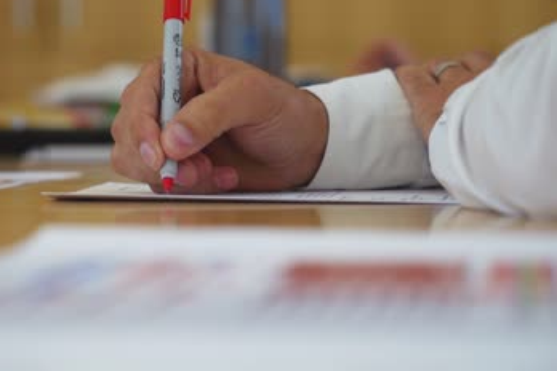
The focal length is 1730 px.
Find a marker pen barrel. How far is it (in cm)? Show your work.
Pixel: (172, 90)
Edge pixels: (167, 191), (173, 19)
Size in pixels = √((173 - 167)² + (191 - 19)²) = 172 px
Physical size ≈ 9.6 cm
Distance = focal length · physical size / size in pixels = 1730 · 9.6 / 172 = 96.6 cm
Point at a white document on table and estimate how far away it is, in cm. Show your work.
Pixel: (260, 195)
Edge pixels: (45, 192), (455, 202)
Size in pixels = √((455 - 45)² + (202 - 192)²) = 410 px
Physical size ≈ 23.9 cm
Distance = focal length · physical size / size in pixels = 1730 · 23.9 / 410 = 100.8 cm
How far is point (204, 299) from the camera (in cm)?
64.3
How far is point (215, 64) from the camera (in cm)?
100.8
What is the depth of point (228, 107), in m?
0.960
